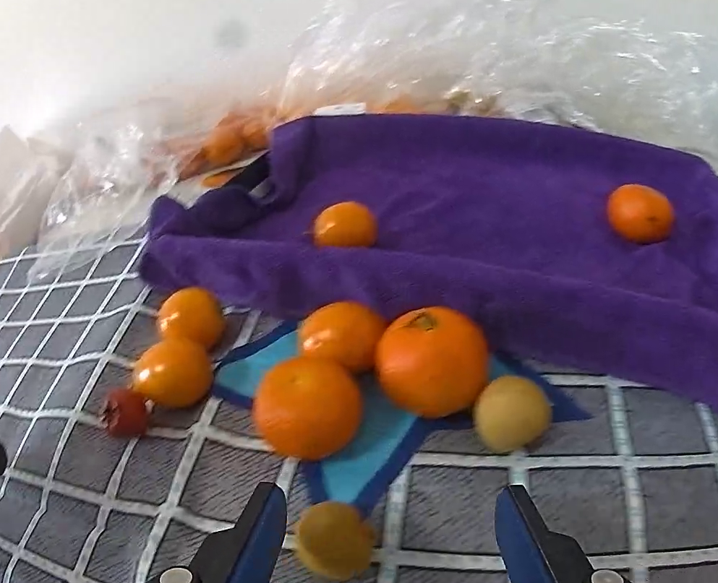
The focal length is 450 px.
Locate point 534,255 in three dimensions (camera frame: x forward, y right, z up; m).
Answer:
(0.228, 0.094, 0.022)

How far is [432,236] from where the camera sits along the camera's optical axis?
0.253 m

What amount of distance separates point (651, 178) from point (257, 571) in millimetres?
340

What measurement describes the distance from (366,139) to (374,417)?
0.257 metres

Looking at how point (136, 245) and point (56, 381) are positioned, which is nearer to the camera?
point (56, 381)

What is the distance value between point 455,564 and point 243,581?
0.076 m

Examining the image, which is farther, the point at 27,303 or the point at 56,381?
the point at 27,303

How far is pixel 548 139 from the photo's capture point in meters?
0.307

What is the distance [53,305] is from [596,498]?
36.3cm

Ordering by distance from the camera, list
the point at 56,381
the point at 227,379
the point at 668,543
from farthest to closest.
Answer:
the point at 56,381, the point at 227,379, the point at 668,543

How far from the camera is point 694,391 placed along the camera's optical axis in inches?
5.65

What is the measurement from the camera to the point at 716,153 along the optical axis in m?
0.316

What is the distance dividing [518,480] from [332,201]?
0.224m

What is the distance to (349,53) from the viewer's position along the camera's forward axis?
406mm

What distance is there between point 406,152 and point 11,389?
336 mm

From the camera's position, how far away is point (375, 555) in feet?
0.406

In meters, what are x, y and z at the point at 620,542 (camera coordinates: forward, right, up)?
(0.110, 0.086, -0.078)

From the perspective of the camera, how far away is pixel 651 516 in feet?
0.372

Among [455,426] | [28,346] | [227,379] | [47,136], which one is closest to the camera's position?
[455,426]

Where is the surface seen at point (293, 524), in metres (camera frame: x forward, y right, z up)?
(0.136, -0.024, -0.078)

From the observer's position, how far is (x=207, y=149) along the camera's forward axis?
423 millimetres

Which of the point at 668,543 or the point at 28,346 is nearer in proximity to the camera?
the point at 668,543

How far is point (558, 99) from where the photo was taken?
330 millimetres
